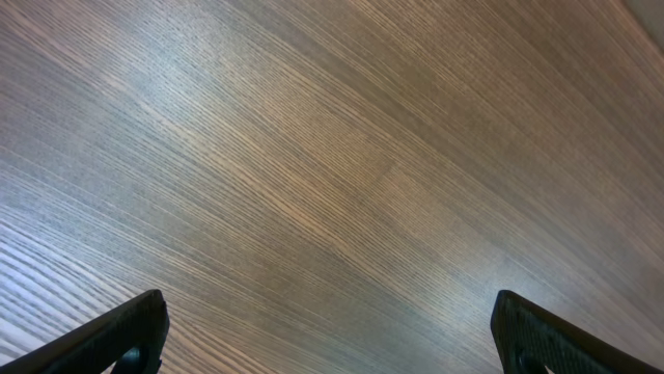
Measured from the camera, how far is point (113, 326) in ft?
0.238

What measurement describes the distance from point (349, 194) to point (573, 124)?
254mm

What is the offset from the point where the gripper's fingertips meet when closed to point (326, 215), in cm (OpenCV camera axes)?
(-0.5, -0.9, 21.0)

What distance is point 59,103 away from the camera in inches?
9.87

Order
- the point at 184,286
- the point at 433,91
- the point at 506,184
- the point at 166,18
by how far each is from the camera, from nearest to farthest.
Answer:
the point at 166,18 < the point at 184,286 < the point at 433,91 < the point at 506,184

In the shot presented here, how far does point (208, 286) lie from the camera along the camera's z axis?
29.0 centimetres

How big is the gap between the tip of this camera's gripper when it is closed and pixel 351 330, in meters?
0.252

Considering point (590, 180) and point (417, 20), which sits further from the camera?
point (590, 180)

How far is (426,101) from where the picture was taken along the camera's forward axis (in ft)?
1.029

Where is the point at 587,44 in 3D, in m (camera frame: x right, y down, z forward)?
(0.263, -0.148, 0.344)

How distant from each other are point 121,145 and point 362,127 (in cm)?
19.8

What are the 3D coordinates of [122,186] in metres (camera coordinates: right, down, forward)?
(-0.167, -0.001, 0.267)

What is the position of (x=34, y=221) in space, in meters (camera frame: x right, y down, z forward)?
(-0.229, 0.026, 0.256)

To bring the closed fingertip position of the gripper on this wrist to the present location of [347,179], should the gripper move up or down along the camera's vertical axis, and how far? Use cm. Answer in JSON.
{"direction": "up", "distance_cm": 4.1}

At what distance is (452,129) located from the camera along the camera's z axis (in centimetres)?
32.3

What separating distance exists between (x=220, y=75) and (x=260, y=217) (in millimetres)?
122

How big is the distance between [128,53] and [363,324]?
309 millimetres

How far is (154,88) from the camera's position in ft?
0.864

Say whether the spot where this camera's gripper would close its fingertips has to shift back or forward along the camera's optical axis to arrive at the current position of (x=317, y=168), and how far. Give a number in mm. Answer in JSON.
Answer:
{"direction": "forward", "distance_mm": 203}

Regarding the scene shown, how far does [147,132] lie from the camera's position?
0.872 ft

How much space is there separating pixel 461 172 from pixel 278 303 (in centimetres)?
21.3

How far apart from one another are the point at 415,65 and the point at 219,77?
173 millimetres

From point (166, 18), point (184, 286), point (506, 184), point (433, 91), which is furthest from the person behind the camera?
point (506, 184)

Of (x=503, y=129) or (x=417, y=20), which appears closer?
(x=417, y=20)

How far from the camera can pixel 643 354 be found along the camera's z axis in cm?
41.3

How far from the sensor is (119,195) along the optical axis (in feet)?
0.875

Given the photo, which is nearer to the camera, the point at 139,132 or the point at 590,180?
the point at 139,132
